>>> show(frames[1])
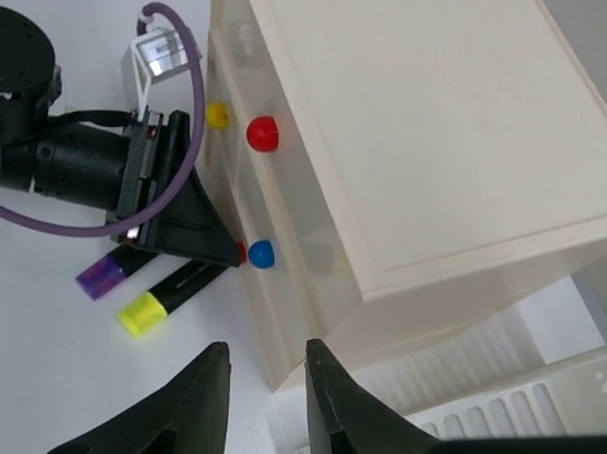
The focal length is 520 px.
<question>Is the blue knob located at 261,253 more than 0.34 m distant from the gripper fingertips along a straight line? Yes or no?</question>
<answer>No.</answer>
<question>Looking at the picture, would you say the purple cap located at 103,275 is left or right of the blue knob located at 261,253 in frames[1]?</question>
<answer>Left.</answer>
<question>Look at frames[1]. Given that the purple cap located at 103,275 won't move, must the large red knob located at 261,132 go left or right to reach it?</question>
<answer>Left.</answer>
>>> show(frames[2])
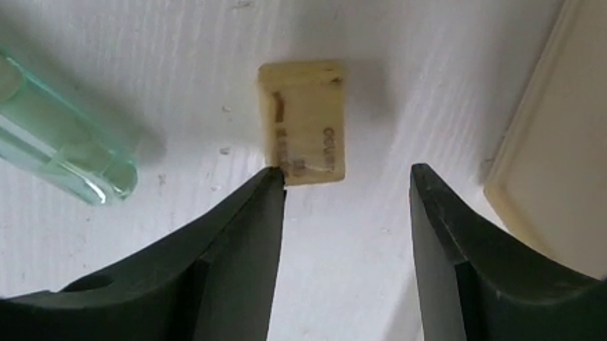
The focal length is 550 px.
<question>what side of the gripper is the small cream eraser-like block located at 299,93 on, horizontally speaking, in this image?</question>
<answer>Left.</answer>
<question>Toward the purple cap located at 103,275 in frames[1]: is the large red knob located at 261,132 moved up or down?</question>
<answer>Down.</answer>
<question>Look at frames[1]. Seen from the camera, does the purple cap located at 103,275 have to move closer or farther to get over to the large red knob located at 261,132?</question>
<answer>Closer.</answer>
